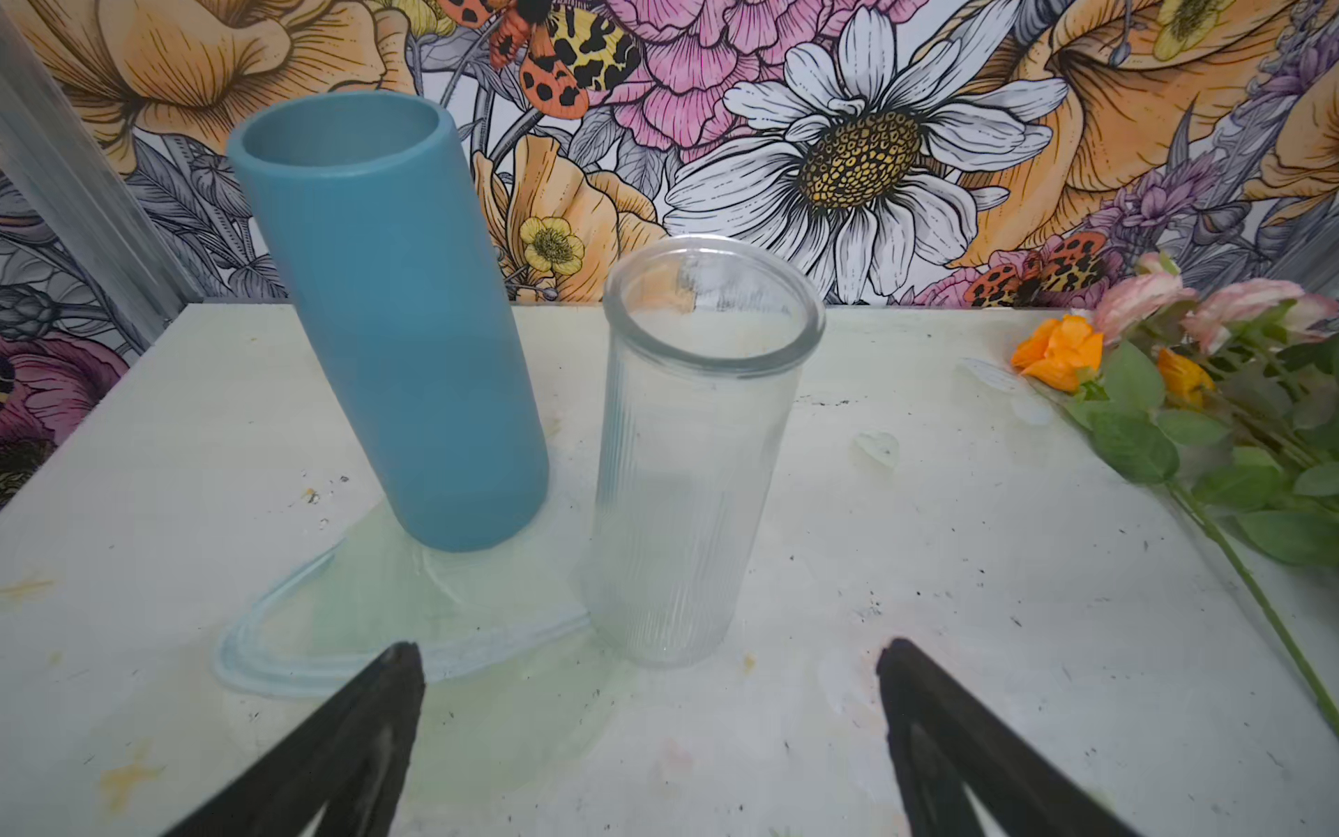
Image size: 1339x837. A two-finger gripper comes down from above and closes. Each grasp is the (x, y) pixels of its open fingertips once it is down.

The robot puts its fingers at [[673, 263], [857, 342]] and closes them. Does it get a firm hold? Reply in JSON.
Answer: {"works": false, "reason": "slips"}

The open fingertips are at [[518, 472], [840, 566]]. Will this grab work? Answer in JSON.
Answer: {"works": false, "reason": "misses"}

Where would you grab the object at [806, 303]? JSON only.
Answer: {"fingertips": [[572, 356], [829, 408]]}

